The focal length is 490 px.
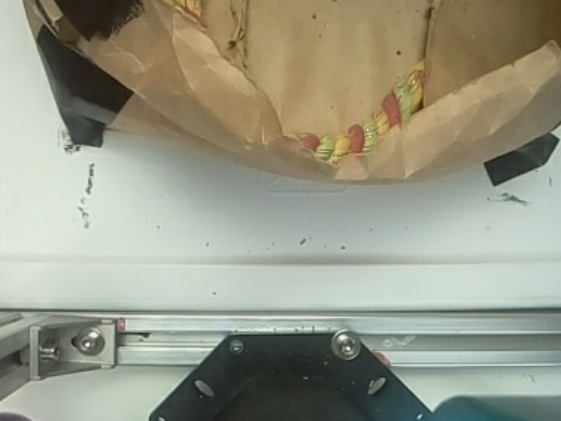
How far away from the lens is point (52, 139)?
0.848ft

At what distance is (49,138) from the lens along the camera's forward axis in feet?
0.848

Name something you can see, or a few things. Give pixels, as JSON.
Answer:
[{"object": "crumpled brown paper bag", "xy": [214, 117]}, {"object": "metal rail", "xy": [214, 342]}, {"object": "white plastic lid-like platform", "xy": [287, 244]}]

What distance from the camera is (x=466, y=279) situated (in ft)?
0.892

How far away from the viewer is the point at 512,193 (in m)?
0.281

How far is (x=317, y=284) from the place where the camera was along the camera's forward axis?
263mm
